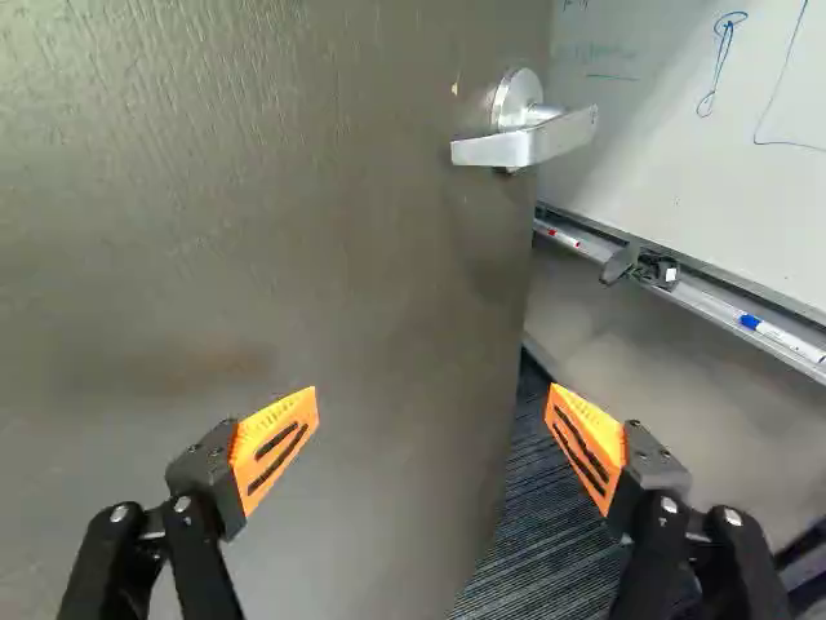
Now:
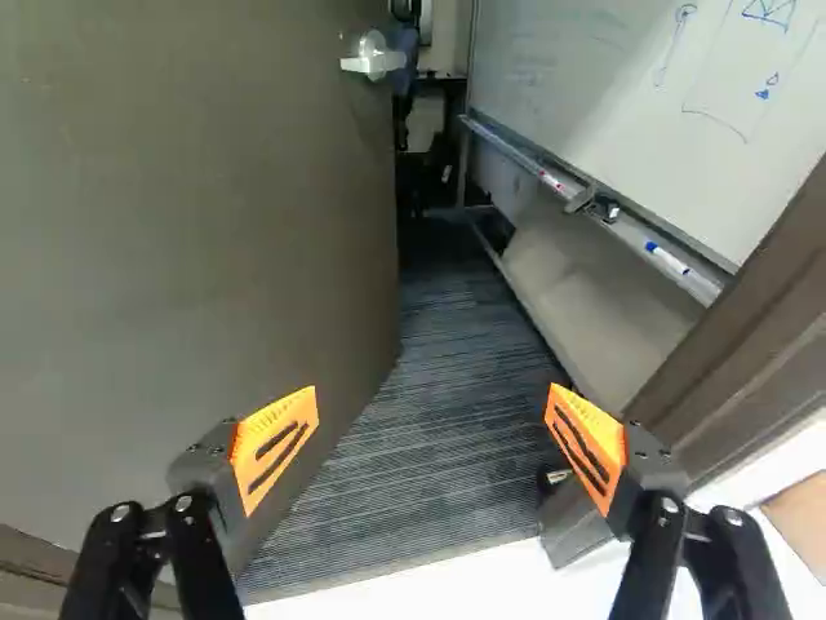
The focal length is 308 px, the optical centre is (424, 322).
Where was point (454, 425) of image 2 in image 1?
[508, 572]
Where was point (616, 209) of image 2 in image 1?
[672, 270]
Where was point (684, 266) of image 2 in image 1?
[817, 351]
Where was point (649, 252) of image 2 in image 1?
[748, 328]
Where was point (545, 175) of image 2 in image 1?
[557, 233]
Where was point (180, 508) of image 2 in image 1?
on the gripper
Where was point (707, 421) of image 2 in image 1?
out of view
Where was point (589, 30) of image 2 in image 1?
[583, 68]
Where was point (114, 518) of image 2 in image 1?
on the gripper
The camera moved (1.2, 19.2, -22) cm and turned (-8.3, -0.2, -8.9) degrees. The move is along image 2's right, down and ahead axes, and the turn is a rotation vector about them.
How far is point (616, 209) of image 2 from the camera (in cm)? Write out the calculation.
Match in image 1: (672, 270)
Lens distortion: small
Corrected for the turn = (672, 270) rotated by (8.3, 0.2, 8.9) degrees = (689, 264)
Disparity in x = 689 − 616 = 73 px
Pixels from centre = 689 − 424 = 265 px
Depth = (focal length × move right − pixels from centre × move ahead) / disparity = (308 × 1.2 − 265 × (-22)) / 73 = (369.6 − (-5830)) / 73 = 6199.6 / 73 = 84.9 cm
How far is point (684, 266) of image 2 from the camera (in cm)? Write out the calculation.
Match in image 1: (817, 351)
Lens distortion: too large to triangulate
Depth ≈ 66.5 cm
